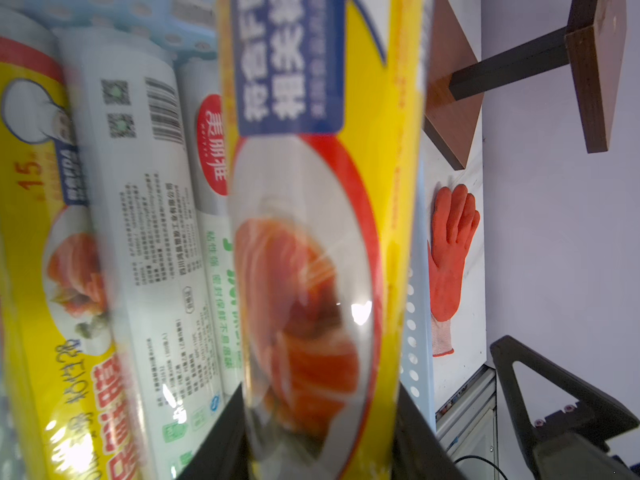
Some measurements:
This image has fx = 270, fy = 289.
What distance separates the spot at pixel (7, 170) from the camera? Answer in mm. 109 mm
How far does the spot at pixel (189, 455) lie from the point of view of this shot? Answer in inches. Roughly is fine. 6 in
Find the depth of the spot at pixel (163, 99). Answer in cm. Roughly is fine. 13 cm
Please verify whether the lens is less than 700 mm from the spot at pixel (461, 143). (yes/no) yes
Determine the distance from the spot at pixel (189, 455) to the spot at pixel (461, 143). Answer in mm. 434 mm
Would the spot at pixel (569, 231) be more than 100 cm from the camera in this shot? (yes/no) no
